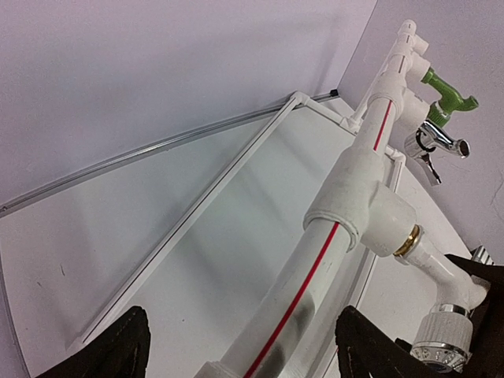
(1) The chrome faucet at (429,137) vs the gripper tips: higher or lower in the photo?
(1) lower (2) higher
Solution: (2) higher
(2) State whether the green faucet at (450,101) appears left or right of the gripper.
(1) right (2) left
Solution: (1) right
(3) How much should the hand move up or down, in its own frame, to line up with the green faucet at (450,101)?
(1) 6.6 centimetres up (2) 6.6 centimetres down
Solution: (1) 6.6 centimetres up
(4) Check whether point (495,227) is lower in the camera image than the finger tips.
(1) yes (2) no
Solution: (2) no
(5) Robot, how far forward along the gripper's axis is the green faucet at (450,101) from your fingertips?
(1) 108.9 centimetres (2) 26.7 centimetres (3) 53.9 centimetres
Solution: (2) 26.7 centimetres
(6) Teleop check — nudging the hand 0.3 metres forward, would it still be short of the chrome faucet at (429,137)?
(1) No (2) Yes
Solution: (1) No
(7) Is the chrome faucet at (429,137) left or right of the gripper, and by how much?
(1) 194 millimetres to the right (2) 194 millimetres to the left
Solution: (1) 194 millimetres to the right
